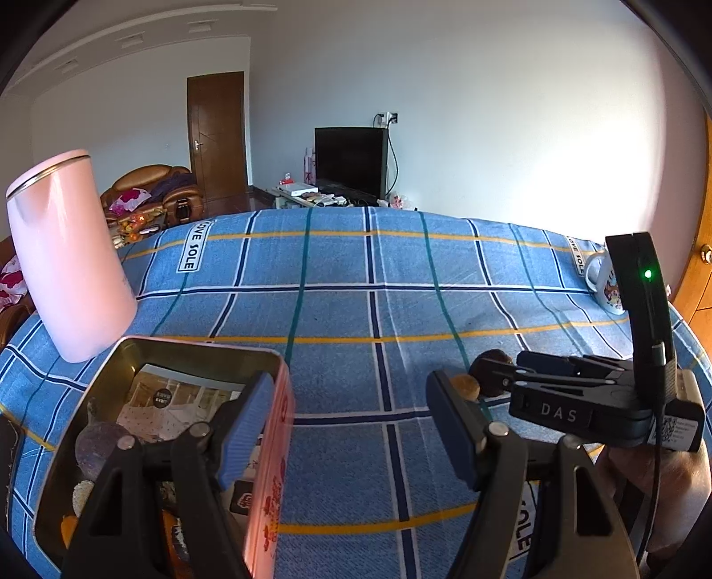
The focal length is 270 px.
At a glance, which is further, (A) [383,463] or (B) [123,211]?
(B) [123,211]

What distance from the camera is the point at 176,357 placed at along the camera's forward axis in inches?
7.12

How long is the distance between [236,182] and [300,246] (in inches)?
170.73

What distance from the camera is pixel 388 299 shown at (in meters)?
0.29

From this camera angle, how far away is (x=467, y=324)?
10.37 inches

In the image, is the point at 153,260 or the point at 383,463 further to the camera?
the point at 153,260

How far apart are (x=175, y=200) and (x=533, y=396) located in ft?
10.93

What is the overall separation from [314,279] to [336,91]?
6.957 ft

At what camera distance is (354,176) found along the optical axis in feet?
5.37

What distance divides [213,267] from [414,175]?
56.97 inches

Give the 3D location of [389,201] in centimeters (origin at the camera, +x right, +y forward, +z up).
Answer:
(25.0, 155.9, 62.9)

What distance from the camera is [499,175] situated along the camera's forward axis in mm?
1030

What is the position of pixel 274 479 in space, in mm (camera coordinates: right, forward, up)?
(-39, 120, -93)

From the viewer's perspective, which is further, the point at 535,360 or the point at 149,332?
the point at 149,332

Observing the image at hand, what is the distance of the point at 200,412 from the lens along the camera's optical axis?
6.75 inches

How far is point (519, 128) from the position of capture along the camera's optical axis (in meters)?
0.84

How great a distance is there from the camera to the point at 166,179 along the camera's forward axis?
2.59 meters

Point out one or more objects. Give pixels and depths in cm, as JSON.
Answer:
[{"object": "tin", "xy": [267, 446], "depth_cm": 11.9}]
